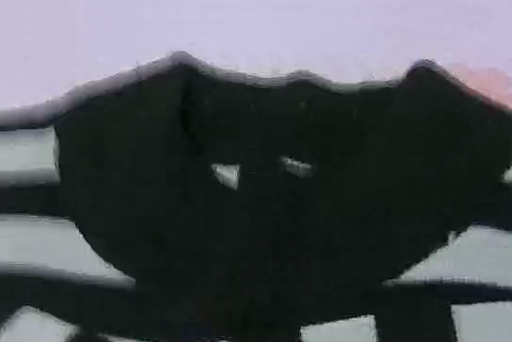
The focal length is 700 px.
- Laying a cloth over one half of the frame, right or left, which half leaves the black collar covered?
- Right.
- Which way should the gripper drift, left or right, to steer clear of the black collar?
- Left.
